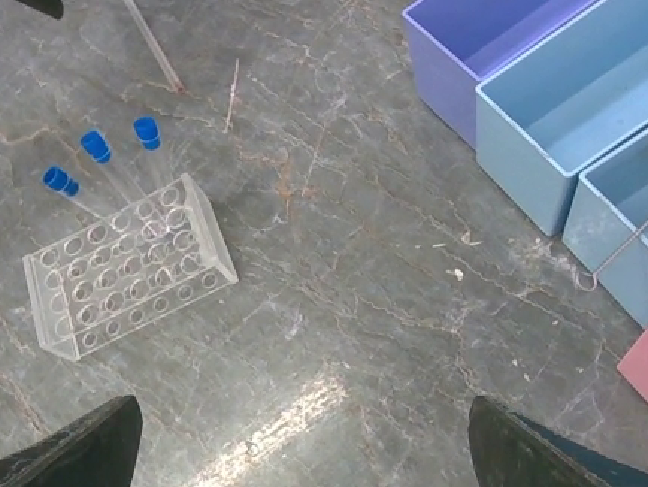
If the camera were level and pointing due south, would the blue cap at (93,144) be toward the west or east? east
Turning the photo 90 degrees so its right edge becomes the bottom, would the blue cap at (93,144) be above or below the gripper? above
